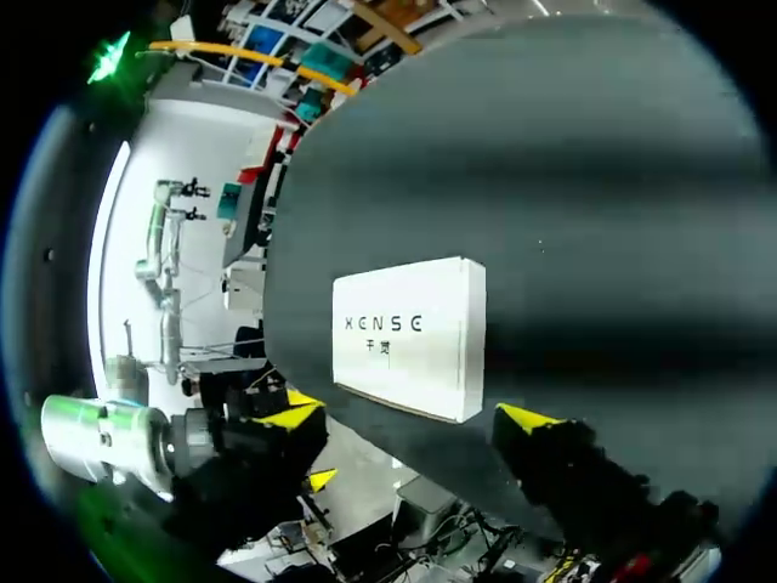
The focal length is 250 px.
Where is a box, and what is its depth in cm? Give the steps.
Location: (413, 334)
Endpoints: (409, 264), (409, 411)
Span in pixels = 411 - 264 = 147 px
True span: about 14.9 cm
Depth = focal length * true span / span in pixels = 250 * 14.9 / 147 = 25.3 cm
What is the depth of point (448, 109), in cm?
26.5
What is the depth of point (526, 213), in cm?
20.8
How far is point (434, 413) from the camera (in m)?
0.226
